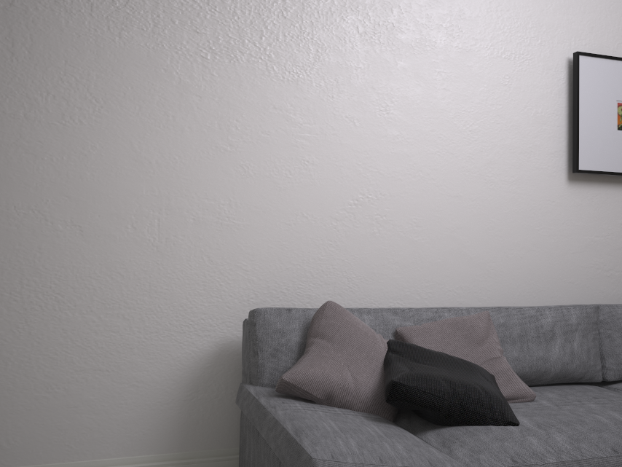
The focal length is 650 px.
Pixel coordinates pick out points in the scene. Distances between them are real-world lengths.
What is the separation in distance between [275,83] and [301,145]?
0.89 feet

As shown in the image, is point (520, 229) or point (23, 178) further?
point (520, 229)

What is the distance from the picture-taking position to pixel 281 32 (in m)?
2.65

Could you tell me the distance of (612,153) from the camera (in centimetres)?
304

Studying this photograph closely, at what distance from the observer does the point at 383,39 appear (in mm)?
2781

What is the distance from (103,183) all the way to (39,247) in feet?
1.05

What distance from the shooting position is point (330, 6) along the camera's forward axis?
2715 millimetres

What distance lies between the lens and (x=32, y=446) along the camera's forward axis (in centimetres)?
236

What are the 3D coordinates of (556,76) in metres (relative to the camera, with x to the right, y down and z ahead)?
(1.18, -0.75, 3.04)

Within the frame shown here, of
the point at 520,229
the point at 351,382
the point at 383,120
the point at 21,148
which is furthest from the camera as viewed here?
the point at 520,229

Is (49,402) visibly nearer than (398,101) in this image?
Yes

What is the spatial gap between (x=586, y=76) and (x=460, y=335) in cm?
149

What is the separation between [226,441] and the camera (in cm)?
256

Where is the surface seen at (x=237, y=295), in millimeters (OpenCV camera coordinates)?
(-293, 246, 2581)

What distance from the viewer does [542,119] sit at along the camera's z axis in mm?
3009

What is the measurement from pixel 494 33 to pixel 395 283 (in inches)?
49.3

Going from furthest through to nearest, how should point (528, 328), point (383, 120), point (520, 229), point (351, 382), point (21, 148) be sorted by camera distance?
point (520, 229), point (383, 120), point (528, 328), point (21, 148), point (351, 382)

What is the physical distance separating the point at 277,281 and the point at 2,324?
1005mm

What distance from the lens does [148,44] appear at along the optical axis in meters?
2.50

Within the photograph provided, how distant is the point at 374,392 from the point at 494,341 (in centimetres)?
60

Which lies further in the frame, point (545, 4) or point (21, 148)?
point (545, 4)

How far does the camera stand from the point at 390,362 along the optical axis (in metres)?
2.10

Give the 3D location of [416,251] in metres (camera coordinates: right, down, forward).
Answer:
(0.46, 0.08, 2.81)
